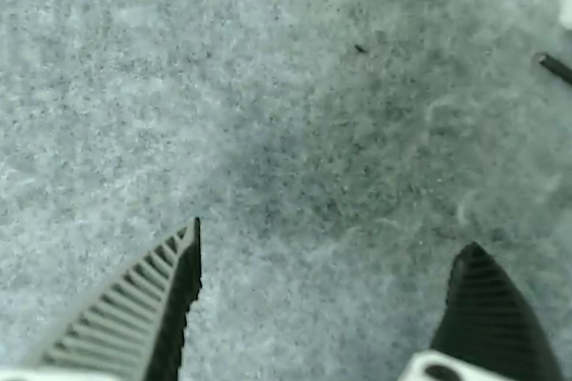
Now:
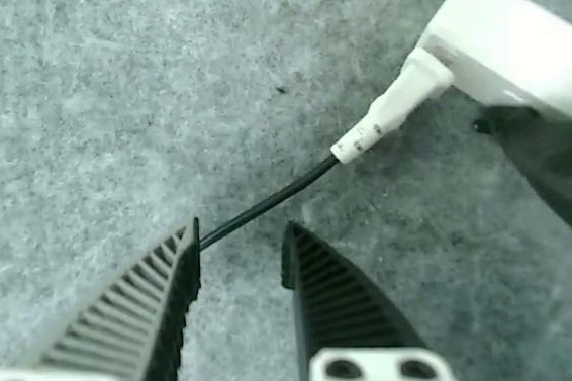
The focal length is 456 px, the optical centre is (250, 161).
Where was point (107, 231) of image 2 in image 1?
[144, 163]
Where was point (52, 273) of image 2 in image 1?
[76, 196]
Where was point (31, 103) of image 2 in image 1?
[76, 3]
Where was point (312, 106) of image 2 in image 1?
[388, 73]
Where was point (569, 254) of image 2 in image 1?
out of view
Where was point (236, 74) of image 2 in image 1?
[315, 20]
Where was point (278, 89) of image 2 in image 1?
[356, 46]
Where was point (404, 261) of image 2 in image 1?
[443, 248]
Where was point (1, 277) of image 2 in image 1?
[20, 189]
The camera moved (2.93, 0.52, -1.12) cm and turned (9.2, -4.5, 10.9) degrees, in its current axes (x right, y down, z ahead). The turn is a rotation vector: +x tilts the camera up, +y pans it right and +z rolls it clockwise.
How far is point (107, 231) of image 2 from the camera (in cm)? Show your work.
Match in image 1: (144, 163)
Lens distortion: small
With the camera's turn undone = (144, 163) rotated by (-9.2, 4.5, -10.9) degrees = (189, 253)
Disparity in x = 189 - 107 = 82 px
Pixels from centre = 189 - 250 = -61 px
Depth = (focal length × move right - pixels from centre × move ahead) / disparity = (456 × 2.93 - (-61) × (-1.12)) / 82 = (1336.08 - 68.32) / 82 = 1267.76 / 82 = 15.5 cm
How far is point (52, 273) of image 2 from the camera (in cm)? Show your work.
Match in image 1: (76, 196)
Lens distortion: small
With the camera's turn undone = (76, 196) rotated by (-9.2, 4.5, -10.9) degrees = (128, 298)
Disparity in x = 128 - 52 = 76 px
Pixels from centre = 128 - 250 = -122 px
Depth = (focal length × move right - pixels from centre × move ahead) / disparity = (456 × 2.93 - (-122) × (-1.12)) / 76 = (1336.08 - 136.64) / 76 = 1199.44 / 76 = 15.8 cm
